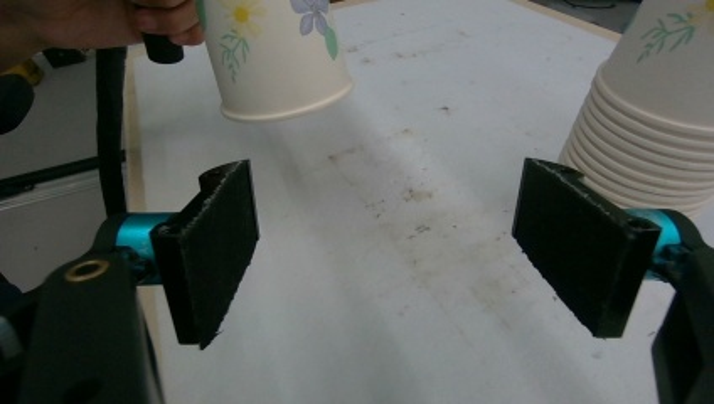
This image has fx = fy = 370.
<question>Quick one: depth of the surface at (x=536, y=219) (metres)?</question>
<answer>about 0.101 m</answer>
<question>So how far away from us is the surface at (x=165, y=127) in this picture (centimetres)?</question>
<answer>about 33.8 cm</answer>
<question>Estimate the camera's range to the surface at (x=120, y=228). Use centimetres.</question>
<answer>about 8.0 cm</answer>
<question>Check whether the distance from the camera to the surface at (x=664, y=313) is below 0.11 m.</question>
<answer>no</answer>
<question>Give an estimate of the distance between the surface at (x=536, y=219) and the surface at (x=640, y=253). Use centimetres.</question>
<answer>about 3.2 cm</answer>
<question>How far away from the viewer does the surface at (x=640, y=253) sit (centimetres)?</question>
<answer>about 7.0 cm</answer>
